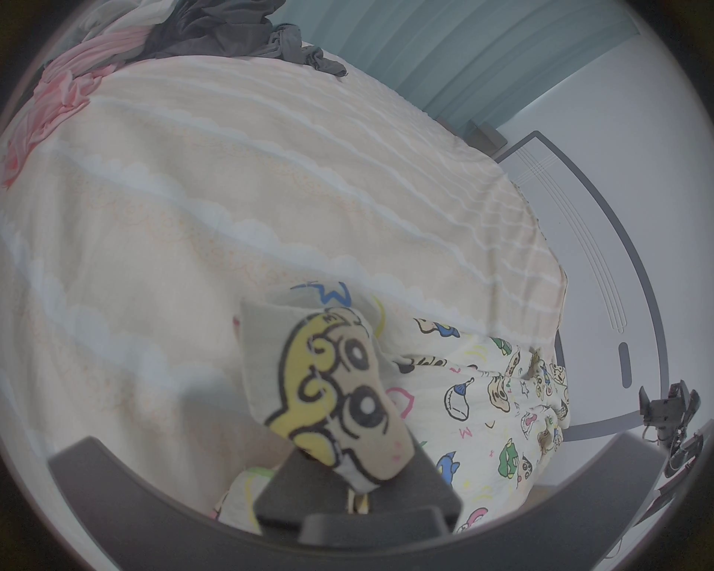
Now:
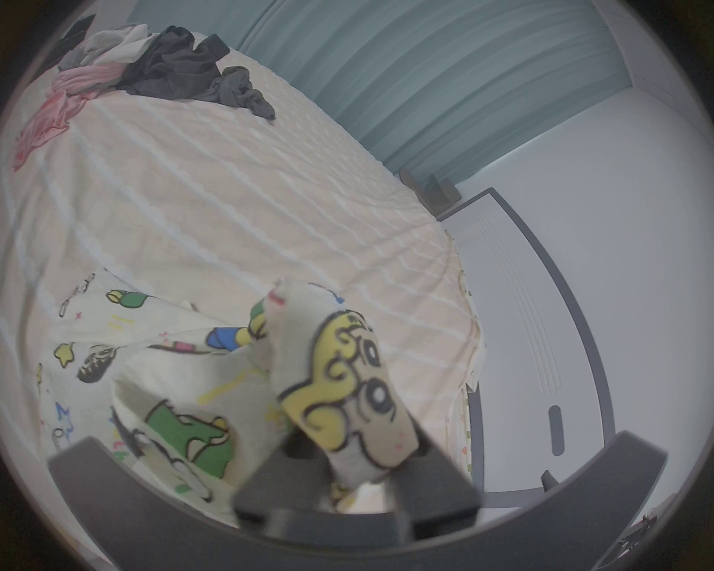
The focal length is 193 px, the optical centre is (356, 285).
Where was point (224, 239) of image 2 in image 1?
[410, 207]
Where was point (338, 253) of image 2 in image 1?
[471, 214]
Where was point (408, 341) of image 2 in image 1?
[530, 292]
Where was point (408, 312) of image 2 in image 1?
[523, 264]
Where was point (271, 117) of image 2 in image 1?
[341, 74]
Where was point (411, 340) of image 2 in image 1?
[531, 290]
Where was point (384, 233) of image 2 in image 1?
[479, 188]
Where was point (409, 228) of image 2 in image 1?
[492, 181]
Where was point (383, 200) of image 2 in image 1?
[457, 153]
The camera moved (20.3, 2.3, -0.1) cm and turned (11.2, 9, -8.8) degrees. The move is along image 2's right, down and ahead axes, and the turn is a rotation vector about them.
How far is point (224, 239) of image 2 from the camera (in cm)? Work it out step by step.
Match in image 1: (410, 207)
Lens distortion: too large to triangulate
Depth: about 21.3 cm
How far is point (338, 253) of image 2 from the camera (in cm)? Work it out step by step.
Match in image 1: (471, 214)
Lens distortion: too large to triangulate
Depth: about 35.5 cm
